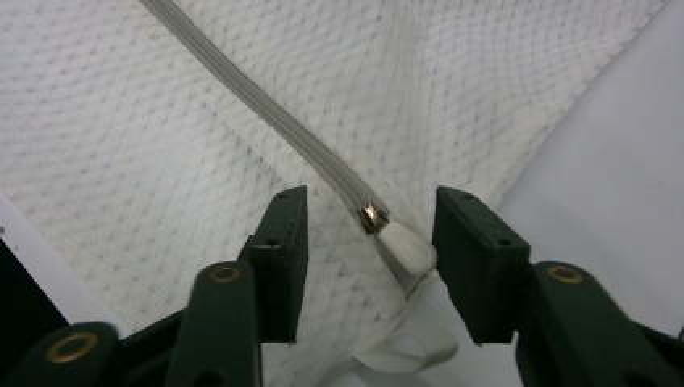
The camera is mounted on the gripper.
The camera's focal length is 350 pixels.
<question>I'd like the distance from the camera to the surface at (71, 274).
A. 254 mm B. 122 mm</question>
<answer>B</answer>
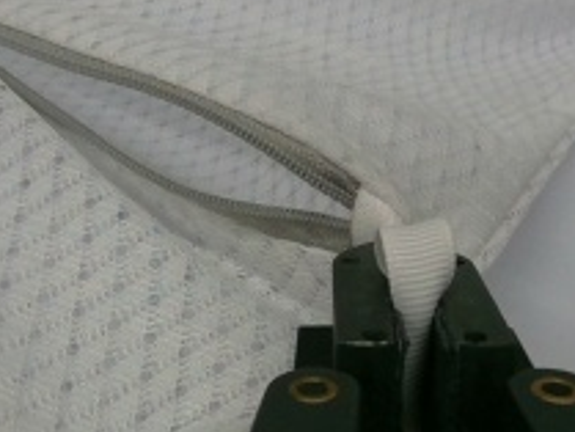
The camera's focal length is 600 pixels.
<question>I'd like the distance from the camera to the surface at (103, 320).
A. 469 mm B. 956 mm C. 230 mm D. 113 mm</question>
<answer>D</answer>
